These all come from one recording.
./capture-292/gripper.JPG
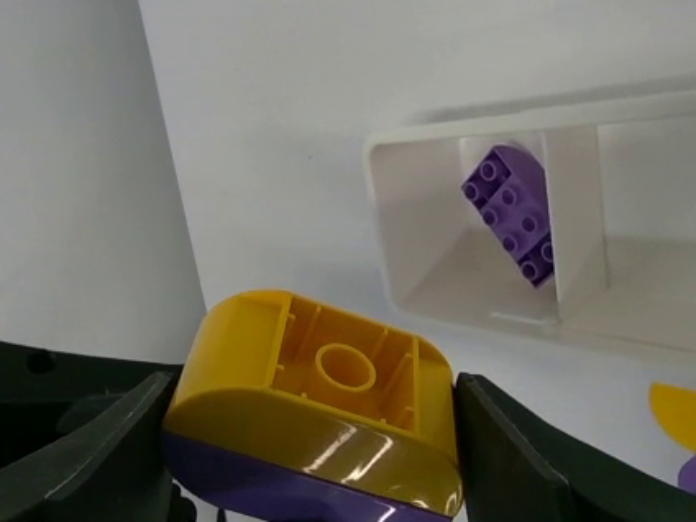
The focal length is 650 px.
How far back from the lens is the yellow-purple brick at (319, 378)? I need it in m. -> 0.123 meters
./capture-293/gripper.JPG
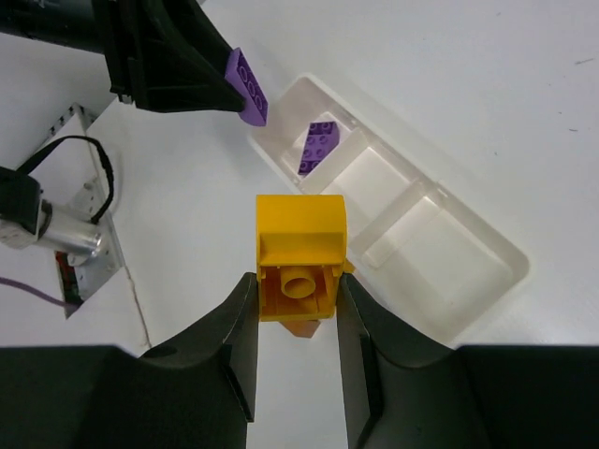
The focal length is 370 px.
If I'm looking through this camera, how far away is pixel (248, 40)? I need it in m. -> 0.548 meters
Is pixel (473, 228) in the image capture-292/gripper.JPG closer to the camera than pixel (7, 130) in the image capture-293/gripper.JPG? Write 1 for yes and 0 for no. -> 1
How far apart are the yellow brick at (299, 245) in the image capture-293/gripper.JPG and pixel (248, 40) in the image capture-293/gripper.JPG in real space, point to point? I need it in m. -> 0.517 meters
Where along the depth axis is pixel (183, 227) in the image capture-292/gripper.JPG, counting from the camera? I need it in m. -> 0.766 meters
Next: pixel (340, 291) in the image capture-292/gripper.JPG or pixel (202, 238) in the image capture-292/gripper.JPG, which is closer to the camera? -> pixel (340, 291) in the image capture-292/gripper.JPG
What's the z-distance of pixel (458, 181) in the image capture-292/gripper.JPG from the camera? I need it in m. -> 0.345 meters
